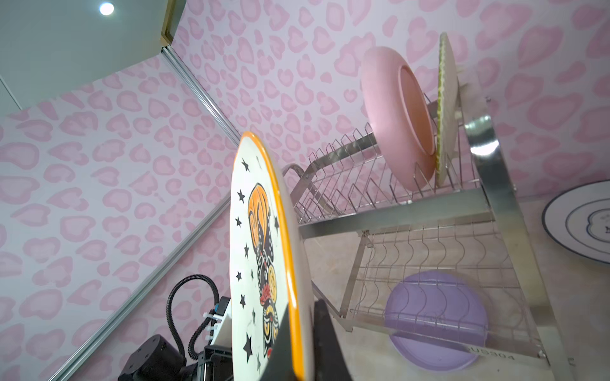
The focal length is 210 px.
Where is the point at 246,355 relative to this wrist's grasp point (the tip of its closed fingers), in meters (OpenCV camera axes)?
(-0.042, 0.067, 0.069)

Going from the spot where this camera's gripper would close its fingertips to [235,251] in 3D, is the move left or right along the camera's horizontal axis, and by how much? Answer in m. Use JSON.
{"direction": "left", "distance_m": 0.060}

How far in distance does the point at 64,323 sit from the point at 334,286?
74.9 cm

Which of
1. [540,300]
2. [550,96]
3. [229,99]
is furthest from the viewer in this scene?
[229,99]

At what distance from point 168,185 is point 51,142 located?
0.301 m

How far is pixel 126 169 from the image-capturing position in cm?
69.9

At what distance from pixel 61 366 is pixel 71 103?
67.9 centimetres

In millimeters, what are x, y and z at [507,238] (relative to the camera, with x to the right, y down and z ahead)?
(203, 44, 212)

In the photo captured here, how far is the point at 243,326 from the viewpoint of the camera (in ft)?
0.565

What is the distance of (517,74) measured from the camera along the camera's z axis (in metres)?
0.427

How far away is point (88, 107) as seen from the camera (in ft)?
2.176

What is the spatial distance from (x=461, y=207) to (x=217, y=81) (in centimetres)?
91.2

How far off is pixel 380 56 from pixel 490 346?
0.492 metres

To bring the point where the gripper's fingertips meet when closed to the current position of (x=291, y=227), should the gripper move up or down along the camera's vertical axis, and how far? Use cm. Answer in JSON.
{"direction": "up", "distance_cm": 3.7}

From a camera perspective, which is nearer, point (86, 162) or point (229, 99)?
point (86, 162)

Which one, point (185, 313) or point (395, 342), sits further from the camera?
point (185, 313)

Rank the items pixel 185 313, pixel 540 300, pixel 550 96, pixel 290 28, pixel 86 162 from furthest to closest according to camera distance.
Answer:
pixel 185 313, pixel 86 162, pixel 290 28, pixel 550 96, pixel 540 300

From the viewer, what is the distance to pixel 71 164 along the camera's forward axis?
617 mm

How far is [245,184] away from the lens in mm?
160

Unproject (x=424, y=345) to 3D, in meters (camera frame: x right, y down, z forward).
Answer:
(0.250, 0.298, 0.439)

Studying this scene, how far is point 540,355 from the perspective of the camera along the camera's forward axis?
33.8 centimetres

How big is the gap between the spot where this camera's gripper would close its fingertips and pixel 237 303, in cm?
11.8

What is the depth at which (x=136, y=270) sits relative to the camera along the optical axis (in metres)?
0.672

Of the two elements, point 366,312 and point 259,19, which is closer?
point 366,312

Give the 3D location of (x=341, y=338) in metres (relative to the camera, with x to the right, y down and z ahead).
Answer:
(0.103, 0.367, 0.568)

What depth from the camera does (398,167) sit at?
24.0 cm

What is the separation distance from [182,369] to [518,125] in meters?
0.805
